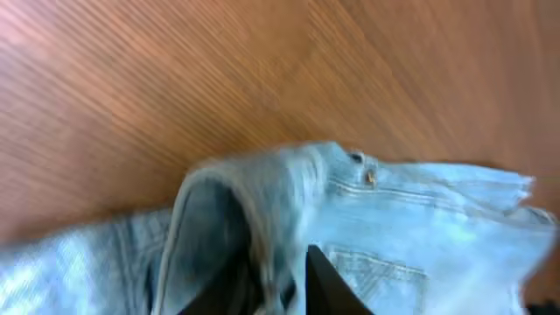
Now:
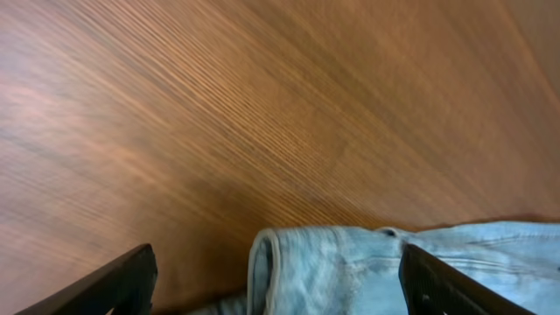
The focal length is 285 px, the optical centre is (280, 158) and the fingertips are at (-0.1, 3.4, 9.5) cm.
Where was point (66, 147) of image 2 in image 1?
out of view
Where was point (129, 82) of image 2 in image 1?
out of view
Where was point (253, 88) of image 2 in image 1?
out of view
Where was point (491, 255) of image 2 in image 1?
[450, 196]
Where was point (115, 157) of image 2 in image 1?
out of view
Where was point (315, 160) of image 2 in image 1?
[272, 58]
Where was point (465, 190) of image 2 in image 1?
[437, 128]
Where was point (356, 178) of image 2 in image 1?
[322, 91]
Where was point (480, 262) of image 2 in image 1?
[441, 200]
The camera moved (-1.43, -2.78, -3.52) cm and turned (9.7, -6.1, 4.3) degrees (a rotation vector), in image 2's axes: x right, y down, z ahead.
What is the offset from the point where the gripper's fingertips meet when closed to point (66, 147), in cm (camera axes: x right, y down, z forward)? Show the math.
Match in image 1: out of view, so can't triangulate
Depth ≈ 12.6 cm
Right of the camera = (x - centre x) × depth / focal length = (66 - 280) × 12.6 / 285 = -9.5 cm
Down from the camera = (y - centre y) × depth / focal length = (147 - 158) × 12.6 / 285 = -0.5 cm
Offset = (right, down, depth) - fingertips = (-9.5, -0.5, 12.6) - (-0.1, 3.4, 9.5) = (-9.4, -3.9, 3.1) cm
Between the fingers? no
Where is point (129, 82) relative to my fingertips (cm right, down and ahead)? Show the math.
Match in image 1: out of view, so can't triangulate
Depth ≈ 13.9 cm
Right of the camera = (x - centre x) × depth / focal length = (129 - 280) × 13.9 / 285 = -7.4 cm
Down from the camera = (y - centre y) × depth / focal length = (82 - 158) × 13.9 / 285 = -3.7 cm
Offset = (right, down, depth) - fingertips = (-7.4, -3.7, 13.9) - (-0.1, 3.4, 9.5) = (-7.3, -7.1, 4.4) cm
Between the fingers? no
